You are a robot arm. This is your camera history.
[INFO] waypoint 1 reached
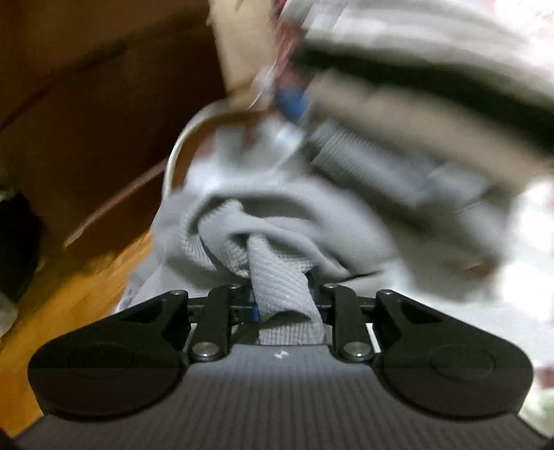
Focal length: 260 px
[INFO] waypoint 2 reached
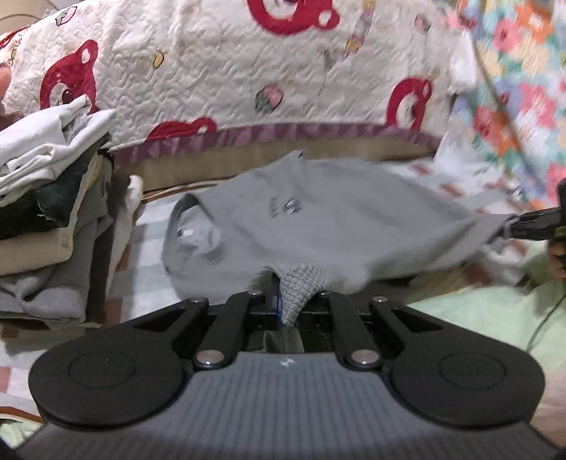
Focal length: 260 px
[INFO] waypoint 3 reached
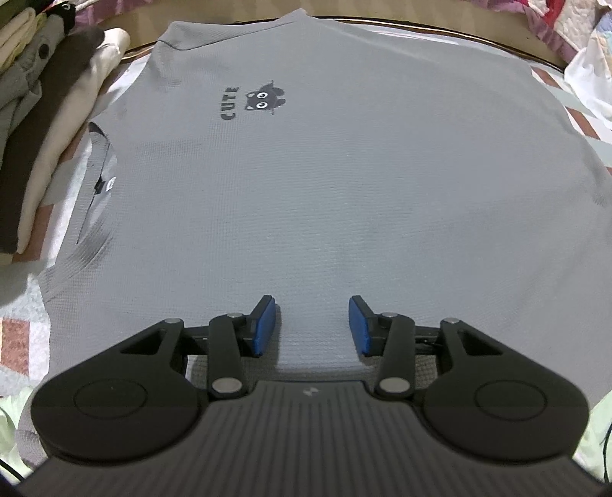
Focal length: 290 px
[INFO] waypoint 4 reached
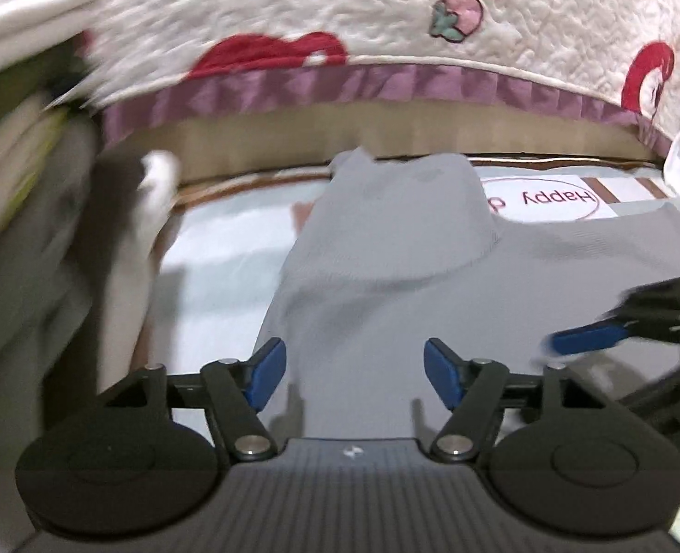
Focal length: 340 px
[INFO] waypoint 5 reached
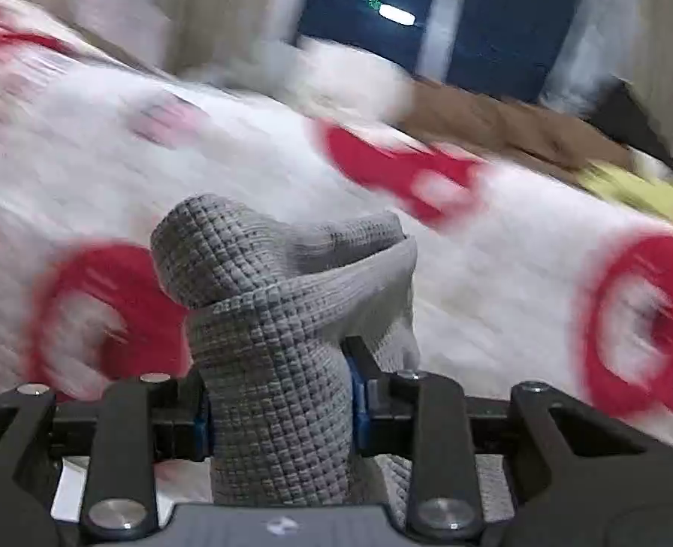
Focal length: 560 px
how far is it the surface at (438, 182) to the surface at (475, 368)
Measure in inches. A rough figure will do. 8 inches.
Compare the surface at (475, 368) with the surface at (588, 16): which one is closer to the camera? The surface at (475, 368).
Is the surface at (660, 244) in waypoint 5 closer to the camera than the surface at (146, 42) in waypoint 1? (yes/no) No.
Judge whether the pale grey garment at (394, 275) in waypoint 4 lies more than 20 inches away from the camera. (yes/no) No.
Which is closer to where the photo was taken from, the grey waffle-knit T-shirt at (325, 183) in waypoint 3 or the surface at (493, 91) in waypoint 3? The grey waffle-knit T-shirt at (325, 183) in waypoint 3.
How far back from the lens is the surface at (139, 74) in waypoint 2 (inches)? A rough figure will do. 19 inches.
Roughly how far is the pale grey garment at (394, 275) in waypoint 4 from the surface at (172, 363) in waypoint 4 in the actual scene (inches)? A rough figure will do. 7 inches.
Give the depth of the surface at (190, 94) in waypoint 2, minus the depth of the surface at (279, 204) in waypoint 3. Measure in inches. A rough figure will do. 13 inches.
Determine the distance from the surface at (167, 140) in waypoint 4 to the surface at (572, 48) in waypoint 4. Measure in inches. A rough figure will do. 21 inches.
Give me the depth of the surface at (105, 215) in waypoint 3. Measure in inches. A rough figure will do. 8 inches.
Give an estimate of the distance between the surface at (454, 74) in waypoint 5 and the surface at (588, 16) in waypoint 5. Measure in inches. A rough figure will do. 29 inches.
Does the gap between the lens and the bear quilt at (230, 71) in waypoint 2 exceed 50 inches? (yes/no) No.
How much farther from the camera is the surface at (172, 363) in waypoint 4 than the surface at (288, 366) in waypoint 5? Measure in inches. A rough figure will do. 5 inches.
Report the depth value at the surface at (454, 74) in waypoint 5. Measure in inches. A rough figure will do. 97 inches.
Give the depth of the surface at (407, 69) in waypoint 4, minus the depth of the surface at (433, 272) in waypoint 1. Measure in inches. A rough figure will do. 2 inches.
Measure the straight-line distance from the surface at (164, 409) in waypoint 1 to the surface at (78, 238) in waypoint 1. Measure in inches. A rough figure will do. 16 inches.
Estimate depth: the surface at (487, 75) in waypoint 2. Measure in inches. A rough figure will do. 24 inches.
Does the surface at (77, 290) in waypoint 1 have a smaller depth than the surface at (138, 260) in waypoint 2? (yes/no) Yes.
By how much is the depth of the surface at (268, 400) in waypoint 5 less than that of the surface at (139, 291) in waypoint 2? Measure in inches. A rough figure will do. 10 inches.
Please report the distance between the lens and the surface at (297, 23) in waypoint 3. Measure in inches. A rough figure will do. 12 inches.
